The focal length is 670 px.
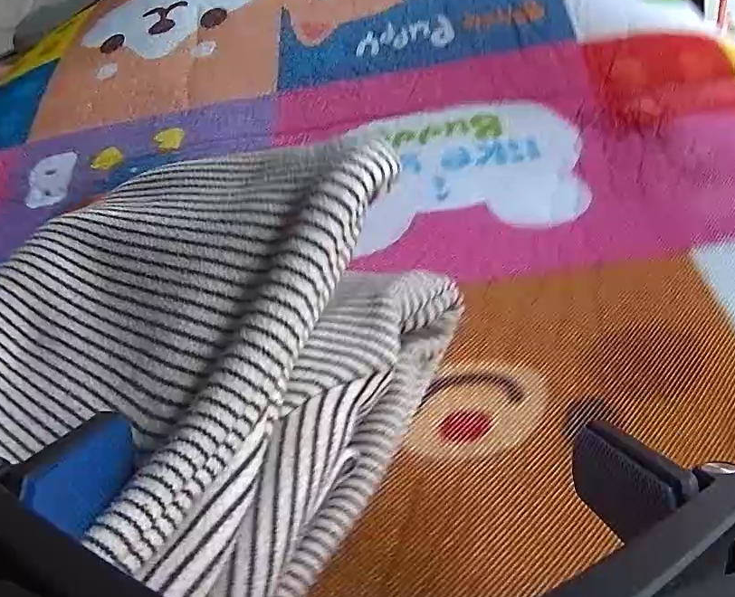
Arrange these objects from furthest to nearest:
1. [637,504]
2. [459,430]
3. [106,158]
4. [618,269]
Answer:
[106,158], [618,269], [459,430], [637,504]

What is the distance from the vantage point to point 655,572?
2.52 inches

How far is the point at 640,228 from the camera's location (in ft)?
0.86

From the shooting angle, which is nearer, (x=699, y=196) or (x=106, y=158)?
(x=699, y=196)

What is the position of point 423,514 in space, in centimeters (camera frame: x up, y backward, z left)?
(-5.9, -17.9, -1.5)

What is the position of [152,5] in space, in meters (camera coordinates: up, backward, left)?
(0.234, -0.487, 0.172)

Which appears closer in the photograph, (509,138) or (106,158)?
(509,138)

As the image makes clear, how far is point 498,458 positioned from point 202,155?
0.908 ft

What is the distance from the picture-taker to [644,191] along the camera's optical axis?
282 millimetres

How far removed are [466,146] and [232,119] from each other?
15.1 cm

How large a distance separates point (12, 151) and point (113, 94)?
0.285 feet

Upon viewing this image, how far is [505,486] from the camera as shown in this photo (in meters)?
0.18

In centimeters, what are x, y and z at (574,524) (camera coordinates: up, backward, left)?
(-6.0, -16.7, -5.5)

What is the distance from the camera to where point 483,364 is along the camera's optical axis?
0.22m

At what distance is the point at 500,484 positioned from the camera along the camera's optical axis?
7.17 inches

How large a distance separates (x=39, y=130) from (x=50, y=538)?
0.44 m

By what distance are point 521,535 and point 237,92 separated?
13.52 inches

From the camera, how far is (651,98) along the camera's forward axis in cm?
34.1

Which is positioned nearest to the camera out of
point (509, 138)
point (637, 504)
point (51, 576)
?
point (51, 576)

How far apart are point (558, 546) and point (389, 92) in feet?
0.98

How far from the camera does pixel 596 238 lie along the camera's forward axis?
265 millimetres

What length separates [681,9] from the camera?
375 millimetres

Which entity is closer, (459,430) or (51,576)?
(51,576)
